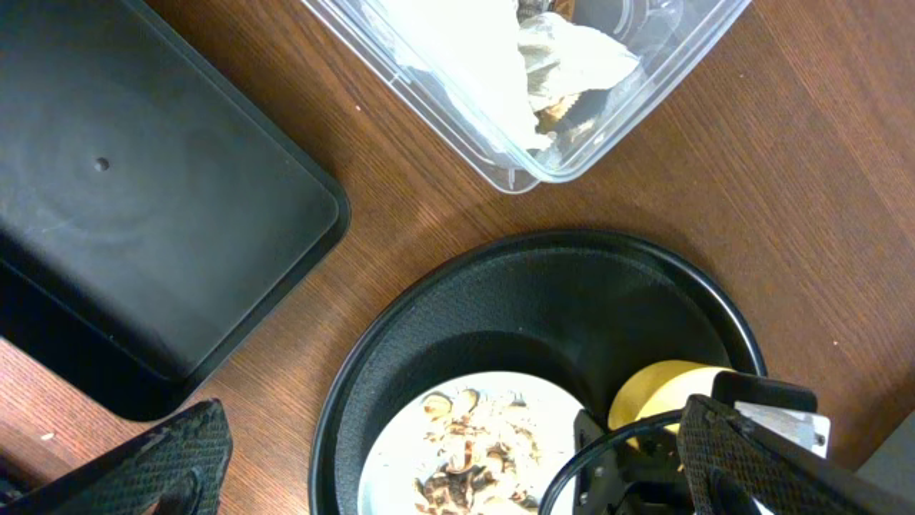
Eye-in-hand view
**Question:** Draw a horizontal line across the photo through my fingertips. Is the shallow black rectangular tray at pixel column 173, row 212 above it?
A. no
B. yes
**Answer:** B.

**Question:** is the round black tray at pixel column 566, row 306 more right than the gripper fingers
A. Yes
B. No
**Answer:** A.

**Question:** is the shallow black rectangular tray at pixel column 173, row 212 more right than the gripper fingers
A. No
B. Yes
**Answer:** A.

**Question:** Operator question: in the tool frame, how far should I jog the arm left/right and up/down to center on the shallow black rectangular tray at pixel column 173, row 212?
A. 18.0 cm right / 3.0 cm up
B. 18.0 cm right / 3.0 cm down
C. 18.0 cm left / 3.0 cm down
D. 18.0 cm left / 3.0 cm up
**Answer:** C.

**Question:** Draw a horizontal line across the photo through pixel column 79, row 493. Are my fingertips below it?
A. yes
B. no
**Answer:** B.

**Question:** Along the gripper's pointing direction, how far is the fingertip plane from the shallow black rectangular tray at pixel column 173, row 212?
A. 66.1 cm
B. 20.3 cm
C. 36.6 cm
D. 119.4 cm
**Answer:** B.

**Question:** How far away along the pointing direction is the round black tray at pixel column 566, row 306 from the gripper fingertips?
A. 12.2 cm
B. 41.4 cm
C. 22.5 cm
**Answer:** C.

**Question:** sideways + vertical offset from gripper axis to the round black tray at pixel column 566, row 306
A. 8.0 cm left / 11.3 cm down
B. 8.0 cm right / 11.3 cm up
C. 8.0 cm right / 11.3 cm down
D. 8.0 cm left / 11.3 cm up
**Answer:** C.

